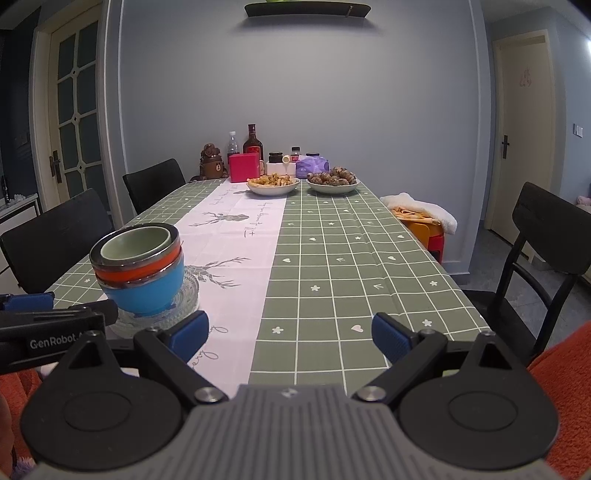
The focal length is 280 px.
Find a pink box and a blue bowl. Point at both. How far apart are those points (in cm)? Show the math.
Pink box: at (243, 164), depth ≈ 114.7 cm
Blue bowl: at (148, 295), depth ≈ 30.4 cm
Difference across the image ≈ 42.6 cm
Depth difference = 114.7 − 30.4 = 84.3 cm
Distance = √(difference across the image² + depth difference²) = √(42.6² + 84.3²) = 94.5 cm
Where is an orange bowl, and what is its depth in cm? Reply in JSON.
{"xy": [150, 268], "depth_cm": 29.1}
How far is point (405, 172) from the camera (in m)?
1.395
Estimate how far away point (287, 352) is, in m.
0.307
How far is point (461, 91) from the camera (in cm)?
117.1
